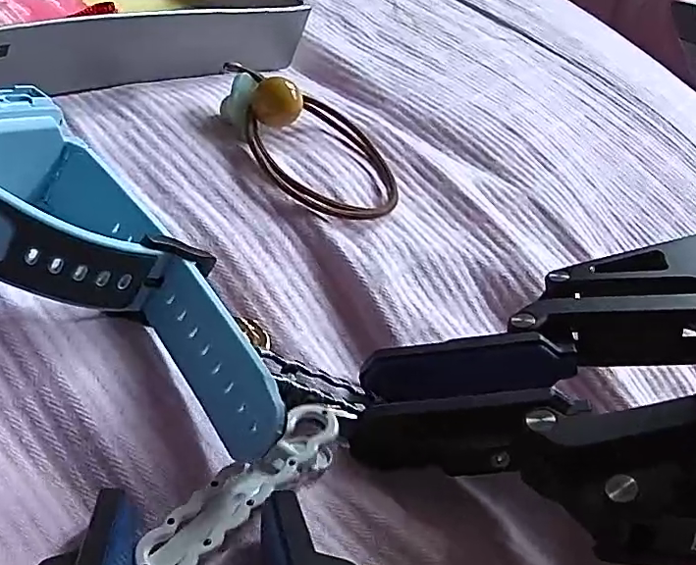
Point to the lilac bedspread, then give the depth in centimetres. [403, 18], 34.1 cm
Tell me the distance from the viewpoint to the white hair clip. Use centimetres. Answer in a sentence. The white hair clip sits about 11.0 cm away.
